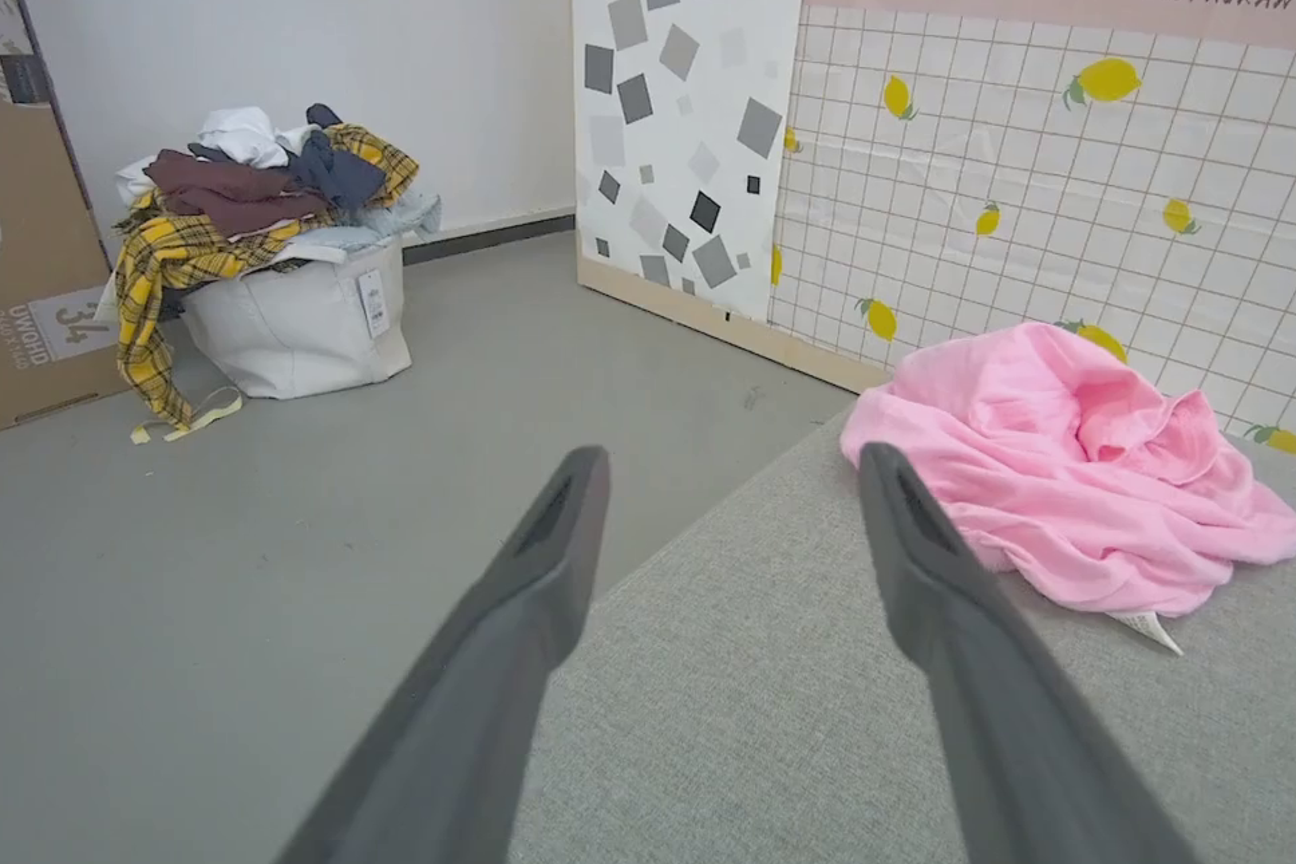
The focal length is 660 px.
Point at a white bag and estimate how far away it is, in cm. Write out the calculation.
Pixel: (296, 331)
Endpoints: (203, 352), (402, 308)
Apparent size = √((402 - 203)² + (352 - 308)²) = 204 px
Actual size ≈ 35.1 cm
Distance from the camera = focal length · actual size / apparent size = 660 · 35.1 / 204 = 113.6 cm
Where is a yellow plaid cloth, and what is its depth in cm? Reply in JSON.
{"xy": [177, 253], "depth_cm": 95.0}
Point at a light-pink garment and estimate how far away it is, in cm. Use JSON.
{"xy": [1087, 474], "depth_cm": 32.5}
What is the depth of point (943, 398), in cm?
37.0
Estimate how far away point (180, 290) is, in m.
1.013
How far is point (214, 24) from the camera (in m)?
1.239
